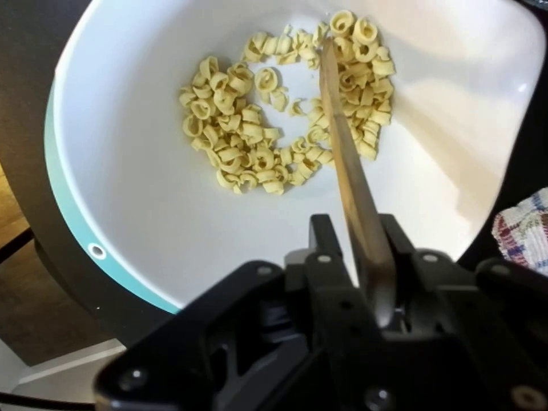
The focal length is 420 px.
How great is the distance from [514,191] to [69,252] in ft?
1.735

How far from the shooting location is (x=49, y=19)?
417 millimetres

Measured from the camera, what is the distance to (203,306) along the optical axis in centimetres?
10.5

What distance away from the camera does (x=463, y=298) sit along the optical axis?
3.80 inches

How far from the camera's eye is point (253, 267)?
0.123 m

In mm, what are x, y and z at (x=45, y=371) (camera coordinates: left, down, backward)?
(978, 715, -1810)

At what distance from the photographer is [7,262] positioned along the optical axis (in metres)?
1.640

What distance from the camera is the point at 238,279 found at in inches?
4.59

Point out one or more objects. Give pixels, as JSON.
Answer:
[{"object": "wooden spoon", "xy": [342, 149]}]

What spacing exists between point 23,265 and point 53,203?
1349mm

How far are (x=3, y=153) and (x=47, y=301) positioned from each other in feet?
4.693

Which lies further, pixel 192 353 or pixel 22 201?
pixel 22 201

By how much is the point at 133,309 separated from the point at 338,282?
52.3 centimetres

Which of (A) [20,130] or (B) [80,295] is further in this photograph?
(B) [80,295]

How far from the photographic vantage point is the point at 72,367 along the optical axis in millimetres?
1743

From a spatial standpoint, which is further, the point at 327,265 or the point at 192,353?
the point at 327,265

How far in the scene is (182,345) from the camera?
0.303 ft

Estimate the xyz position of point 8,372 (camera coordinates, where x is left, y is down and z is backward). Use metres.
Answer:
(1.151, 0.725, -1.832)
